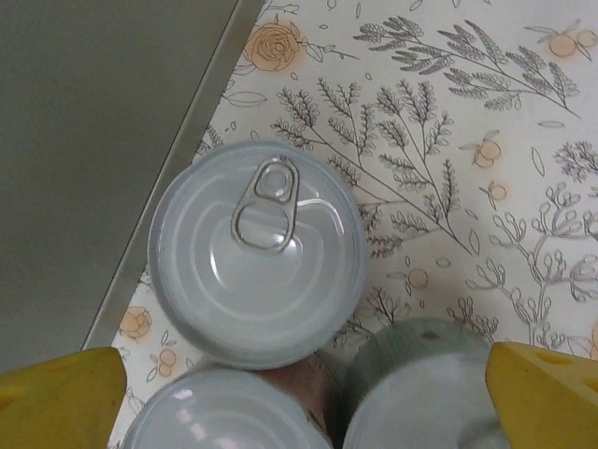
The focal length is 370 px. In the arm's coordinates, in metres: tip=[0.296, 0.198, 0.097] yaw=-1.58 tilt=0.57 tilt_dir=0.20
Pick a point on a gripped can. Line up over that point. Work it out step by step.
Gripped can: pixel (258, 254)
Where the gripper would land: (315, 345)
Gap right in the picture ≈ -0.018 m
Gap up in the picture ≈ 0.029 m
Picture right, in the arm's axes = (cos(yaw), sin(yaw)) = (cos(-1.58), sin(-1.58)) = (-0.009, -1.000)
Picture up, in the arm's axes = (-sin(yaw), cos(yaw)) = (1.000, -0.009)
Move = gap right × picture right + gap up × picture up = -0.018 × (-0.009, -1.000) + 0.029 × (1.000, -0.009) = (0.029, 0.018) m
New position = tip + move = (0.296, 0.198) + (0.029, 0.018) = (0.325, 0.216) m
Length of the move = √(0.029² + 0.018²) = 0.034 m
Lined up already (within 0.02 m)? 0.034 ≥ 0.02, so no
